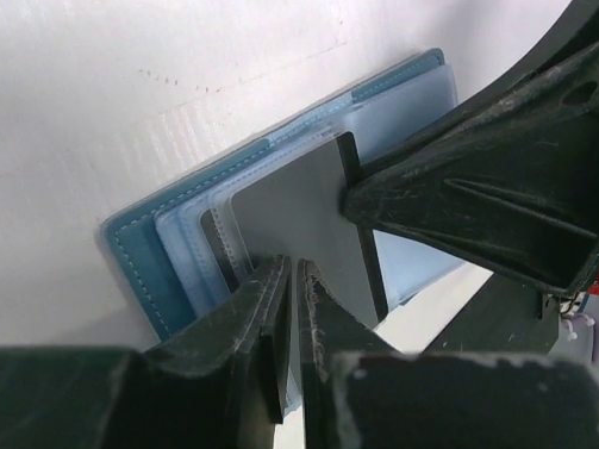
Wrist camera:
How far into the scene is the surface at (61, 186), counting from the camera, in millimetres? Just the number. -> 115
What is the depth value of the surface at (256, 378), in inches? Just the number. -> 3.3
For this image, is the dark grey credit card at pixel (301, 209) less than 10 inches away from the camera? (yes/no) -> Yes
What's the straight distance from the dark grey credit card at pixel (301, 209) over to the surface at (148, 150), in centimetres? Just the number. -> 5.6
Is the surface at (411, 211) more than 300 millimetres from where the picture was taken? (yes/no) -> No
